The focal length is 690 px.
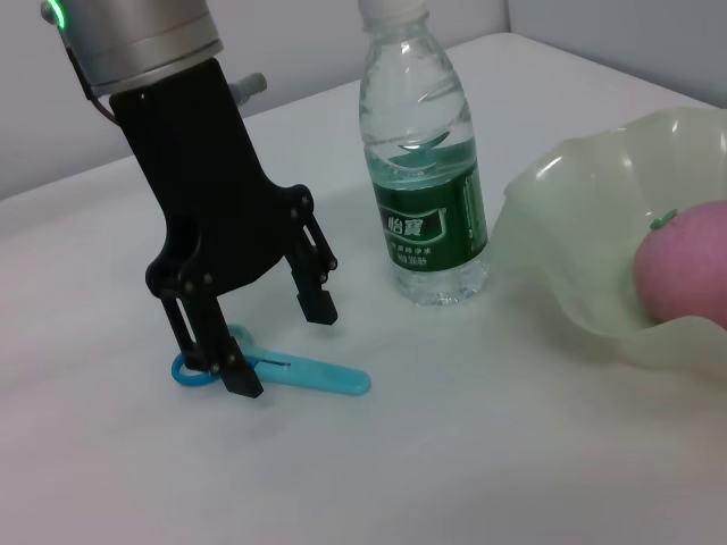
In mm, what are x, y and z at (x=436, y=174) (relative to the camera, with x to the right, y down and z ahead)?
(34, -52, 353)

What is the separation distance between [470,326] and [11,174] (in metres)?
0.546

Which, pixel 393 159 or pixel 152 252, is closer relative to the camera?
pixel 393 159

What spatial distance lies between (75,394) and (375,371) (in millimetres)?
181

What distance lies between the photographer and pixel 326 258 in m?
0.365

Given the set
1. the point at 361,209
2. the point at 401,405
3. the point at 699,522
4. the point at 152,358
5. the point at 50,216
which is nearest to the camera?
the point at 699,522

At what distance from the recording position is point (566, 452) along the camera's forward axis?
0.989ft

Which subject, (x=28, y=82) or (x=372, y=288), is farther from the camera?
(x=28, y=82)

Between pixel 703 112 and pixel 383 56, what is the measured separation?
0.664 ft

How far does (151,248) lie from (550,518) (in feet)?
1.239

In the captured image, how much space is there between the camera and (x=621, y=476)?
0.286m

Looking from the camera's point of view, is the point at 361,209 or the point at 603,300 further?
the point at 361,209

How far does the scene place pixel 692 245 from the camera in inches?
12.35

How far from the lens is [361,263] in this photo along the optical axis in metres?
0.461

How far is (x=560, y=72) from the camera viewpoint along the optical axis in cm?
66.1

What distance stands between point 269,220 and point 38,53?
0.478m

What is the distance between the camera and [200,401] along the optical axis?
38.0 centimetres

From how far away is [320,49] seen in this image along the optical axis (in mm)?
757

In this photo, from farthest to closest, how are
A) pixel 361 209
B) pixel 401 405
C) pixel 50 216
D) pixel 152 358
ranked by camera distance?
pixel 50 216, pixel 361 209, pixel 152 358, pixel 401 405

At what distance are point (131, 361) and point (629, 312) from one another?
290 mm

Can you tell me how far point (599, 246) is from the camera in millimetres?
404

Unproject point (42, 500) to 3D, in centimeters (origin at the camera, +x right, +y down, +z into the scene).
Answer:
(-16.3, 11.2, 34.4)

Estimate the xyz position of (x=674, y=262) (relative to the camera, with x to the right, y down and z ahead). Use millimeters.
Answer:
(139, -5, 317)
